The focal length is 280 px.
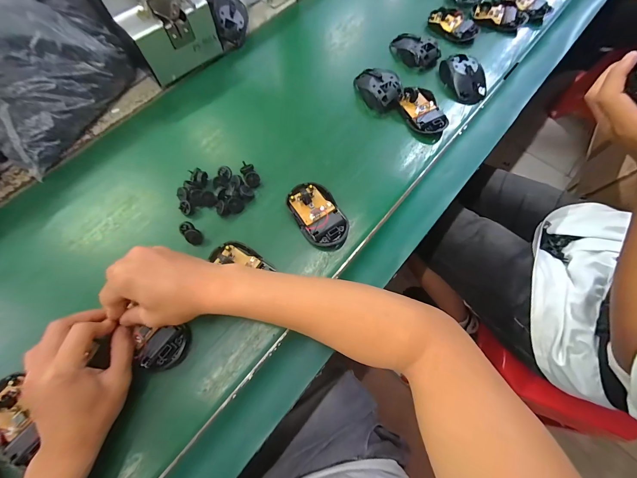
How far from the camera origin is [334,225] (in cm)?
35.9

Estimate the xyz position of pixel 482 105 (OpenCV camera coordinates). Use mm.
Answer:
(261, -213, 449)

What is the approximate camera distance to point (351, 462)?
406 millimetres

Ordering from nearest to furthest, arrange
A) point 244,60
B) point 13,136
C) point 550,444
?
point 550,444 → point 13,136 → point 244,60

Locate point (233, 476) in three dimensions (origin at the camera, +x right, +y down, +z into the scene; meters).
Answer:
(-0.083, 0.230, 0.273)

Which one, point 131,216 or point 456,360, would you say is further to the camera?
point 131,216

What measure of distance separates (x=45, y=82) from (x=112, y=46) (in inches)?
4.13

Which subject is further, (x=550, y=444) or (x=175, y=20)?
(x=175, y=20)

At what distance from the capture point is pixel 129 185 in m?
0.39

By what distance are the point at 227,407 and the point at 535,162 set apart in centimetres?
157.4

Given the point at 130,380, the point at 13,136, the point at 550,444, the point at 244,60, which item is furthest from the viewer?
the point at 244,60

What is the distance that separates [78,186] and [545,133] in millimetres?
1811

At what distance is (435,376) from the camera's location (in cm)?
24.0

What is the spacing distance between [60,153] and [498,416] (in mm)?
598

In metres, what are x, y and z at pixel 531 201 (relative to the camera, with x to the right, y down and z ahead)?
(0.464, -0.082, 0.613)

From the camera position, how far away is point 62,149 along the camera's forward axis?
0.41 m

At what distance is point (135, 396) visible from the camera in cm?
29.6

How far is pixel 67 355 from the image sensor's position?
25.3 cm

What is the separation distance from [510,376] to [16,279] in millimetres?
854

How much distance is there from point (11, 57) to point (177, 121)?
0.19 meters

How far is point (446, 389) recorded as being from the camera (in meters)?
0.23

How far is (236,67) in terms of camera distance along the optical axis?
1.605 feet

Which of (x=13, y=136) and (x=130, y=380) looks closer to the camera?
(x=130, y=380)
